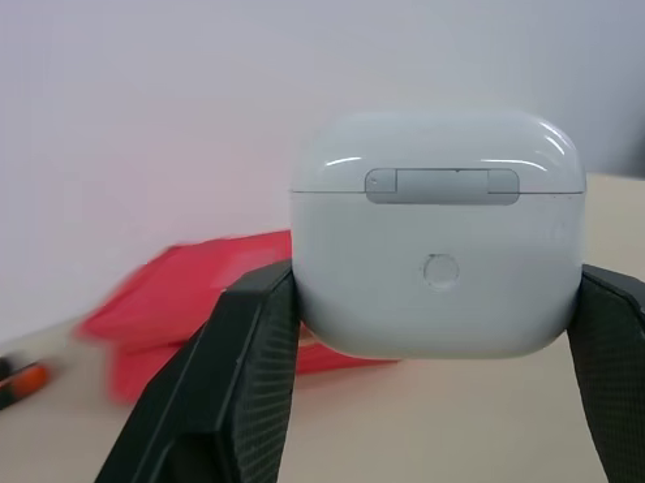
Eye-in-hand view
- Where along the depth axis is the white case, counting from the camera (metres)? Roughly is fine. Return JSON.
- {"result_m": 0.09}
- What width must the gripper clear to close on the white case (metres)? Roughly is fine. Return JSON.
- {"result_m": 0.05}
